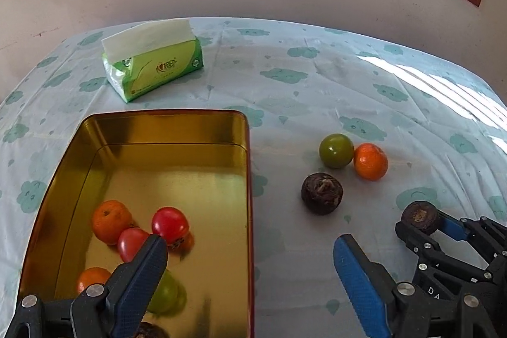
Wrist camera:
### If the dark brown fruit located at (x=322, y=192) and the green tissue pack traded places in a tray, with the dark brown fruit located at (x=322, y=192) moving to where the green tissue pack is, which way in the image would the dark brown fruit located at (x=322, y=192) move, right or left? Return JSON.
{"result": "left"}

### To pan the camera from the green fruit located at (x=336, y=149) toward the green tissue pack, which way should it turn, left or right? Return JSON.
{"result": "left"}

